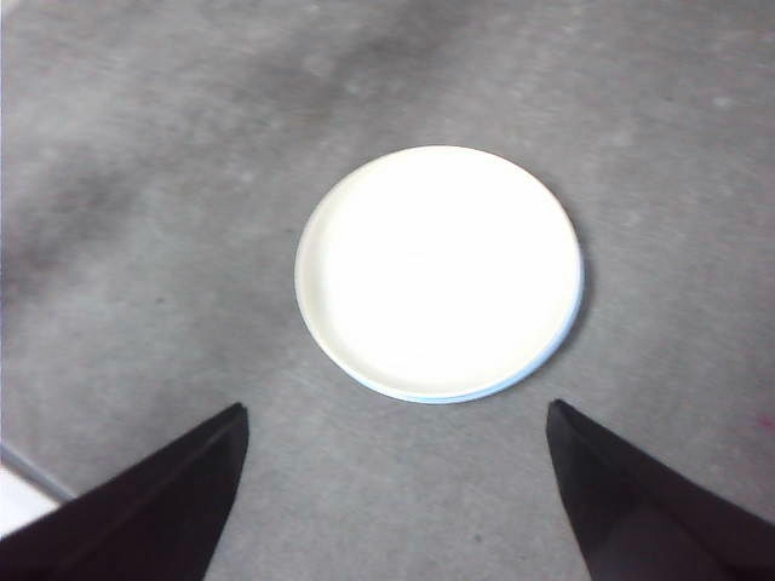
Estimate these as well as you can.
Locate the white plate with one point.
Answer: [438, 272]
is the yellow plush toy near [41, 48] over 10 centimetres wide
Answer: yellow plush toy not found
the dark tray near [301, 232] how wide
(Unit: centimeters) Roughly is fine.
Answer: not in view
